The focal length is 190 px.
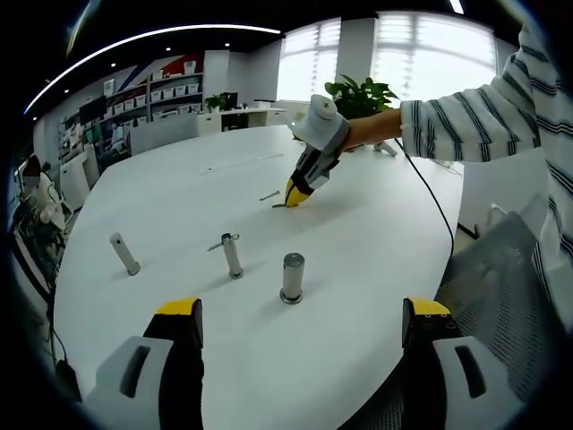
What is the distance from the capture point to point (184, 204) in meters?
0.344

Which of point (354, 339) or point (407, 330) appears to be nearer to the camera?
point (407, 330)

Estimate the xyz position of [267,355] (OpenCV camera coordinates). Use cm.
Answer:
(-3.1, 13.3, 14.9)

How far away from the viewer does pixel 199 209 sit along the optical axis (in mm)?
334

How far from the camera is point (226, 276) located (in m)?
0.222

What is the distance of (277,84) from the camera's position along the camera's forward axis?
347.0 centimetres

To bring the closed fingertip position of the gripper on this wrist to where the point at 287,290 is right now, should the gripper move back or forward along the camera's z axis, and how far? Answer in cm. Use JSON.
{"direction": "forward", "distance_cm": 7.7}

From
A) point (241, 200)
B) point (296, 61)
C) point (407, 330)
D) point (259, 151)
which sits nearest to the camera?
point (407, 330)

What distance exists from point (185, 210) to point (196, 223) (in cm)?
5.9

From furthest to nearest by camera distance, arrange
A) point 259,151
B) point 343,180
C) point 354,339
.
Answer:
point 259,151, point 343,180, point 354,339

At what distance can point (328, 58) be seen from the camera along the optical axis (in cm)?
235.1

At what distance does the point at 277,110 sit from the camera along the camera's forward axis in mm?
2908

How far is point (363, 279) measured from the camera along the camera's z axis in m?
0.236

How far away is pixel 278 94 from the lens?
3557 mm

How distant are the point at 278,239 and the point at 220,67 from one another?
5492 millimetres

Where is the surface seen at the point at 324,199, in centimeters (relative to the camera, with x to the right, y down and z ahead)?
(5.3, -4.2, 39.8)

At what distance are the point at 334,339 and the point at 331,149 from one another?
0.826ft

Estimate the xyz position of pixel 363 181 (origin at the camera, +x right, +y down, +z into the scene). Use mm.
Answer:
(178, -105, 502)

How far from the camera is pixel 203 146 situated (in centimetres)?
71.1

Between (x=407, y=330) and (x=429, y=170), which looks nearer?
(x=407, y=330)

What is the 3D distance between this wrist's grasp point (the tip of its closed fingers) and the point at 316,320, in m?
0.089

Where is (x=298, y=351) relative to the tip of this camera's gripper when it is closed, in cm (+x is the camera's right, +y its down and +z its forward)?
(-0.4, 7.3, 4.0)

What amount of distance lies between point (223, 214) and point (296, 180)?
0.147 metres

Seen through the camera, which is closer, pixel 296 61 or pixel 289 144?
pixel 289 144

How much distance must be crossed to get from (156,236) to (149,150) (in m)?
0.810

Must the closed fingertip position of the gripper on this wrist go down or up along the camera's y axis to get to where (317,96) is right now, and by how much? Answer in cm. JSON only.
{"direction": "up", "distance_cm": 22.7}

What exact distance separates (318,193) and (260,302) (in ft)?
0.923
